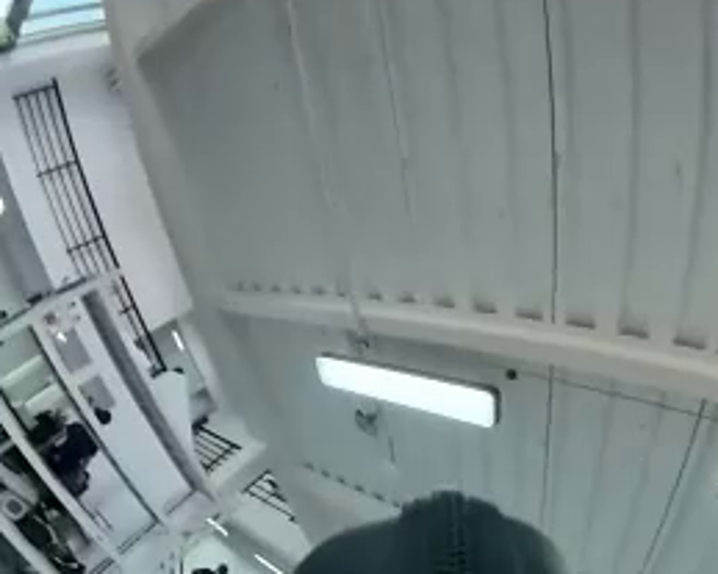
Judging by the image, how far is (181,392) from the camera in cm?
831.5

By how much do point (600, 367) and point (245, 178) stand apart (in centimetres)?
249.0

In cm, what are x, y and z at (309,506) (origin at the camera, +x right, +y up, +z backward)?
(-64.3, -240.6, -432.7)

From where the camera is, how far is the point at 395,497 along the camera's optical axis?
10.919ft

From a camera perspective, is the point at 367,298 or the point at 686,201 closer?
the point at 686,201

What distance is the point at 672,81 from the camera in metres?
1.257

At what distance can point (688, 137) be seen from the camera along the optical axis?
1.264 m

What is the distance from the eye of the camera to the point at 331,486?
3.854 metres

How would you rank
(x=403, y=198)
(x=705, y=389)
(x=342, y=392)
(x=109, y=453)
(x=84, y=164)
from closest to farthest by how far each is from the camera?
(x=705, y=389) → (x=403, y=198) → (x=109, y=453) → (x=342, y=392) → (x=84, y=164)

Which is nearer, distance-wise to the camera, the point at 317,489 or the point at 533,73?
the point at 533,73

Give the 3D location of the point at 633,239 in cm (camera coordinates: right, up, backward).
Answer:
(104.6, 25.1, -150.1)

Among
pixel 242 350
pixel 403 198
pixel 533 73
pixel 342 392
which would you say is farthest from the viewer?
pixel 242 350

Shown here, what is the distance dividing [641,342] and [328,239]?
6.016ft

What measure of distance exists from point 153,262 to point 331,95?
7662 mm

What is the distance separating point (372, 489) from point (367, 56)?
10.676 feet

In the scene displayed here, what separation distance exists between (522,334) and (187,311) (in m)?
8.762

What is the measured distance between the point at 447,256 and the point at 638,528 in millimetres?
1902

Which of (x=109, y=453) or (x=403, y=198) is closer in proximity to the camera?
(x=403, y=198)

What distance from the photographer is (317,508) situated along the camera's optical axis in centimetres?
431.1

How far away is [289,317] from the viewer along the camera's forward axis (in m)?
2.940

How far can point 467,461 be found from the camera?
2583 mm

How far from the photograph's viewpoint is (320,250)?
277.0cm

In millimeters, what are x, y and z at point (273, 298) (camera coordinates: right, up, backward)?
(-617, -67, -3142)
